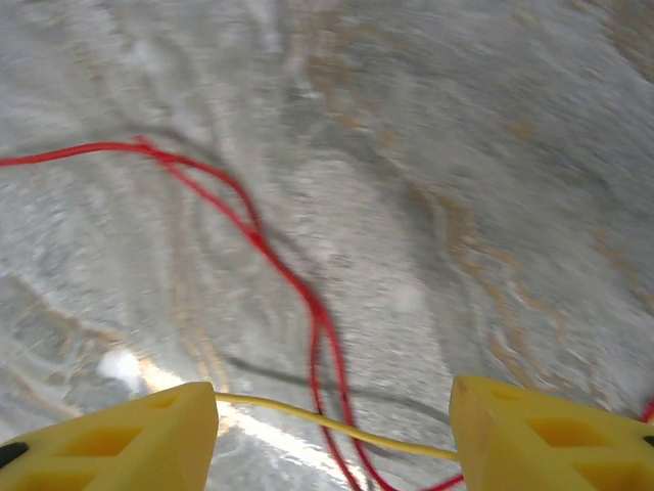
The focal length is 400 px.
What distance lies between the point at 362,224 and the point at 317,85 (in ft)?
0.18

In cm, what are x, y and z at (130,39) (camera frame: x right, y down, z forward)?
(-8.2, -8.5, 16.3)

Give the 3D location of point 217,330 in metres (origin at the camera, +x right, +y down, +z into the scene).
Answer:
(-0.046, 0.035, 0.166)

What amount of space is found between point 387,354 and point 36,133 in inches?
7.00

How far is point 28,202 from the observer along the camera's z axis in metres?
0.18

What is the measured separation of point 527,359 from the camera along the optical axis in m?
0.15

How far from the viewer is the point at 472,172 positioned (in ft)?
0.48

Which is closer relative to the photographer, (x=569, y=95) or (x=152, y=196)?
(x=569, y=95)

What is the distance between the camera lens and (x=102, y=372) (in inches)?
6.93

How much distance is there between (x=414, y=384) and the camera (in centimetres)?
15.4

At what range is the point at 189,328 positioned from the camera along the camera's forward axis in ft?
0.55

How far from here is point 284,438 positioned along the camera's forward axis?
6.47 inches

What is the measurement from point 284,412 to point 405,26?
0.16 m

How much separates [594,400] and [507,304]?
0.153 ft

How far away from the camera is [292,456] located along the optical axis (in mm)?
164

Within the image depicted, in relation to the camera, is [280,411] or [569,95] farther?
[280,411]
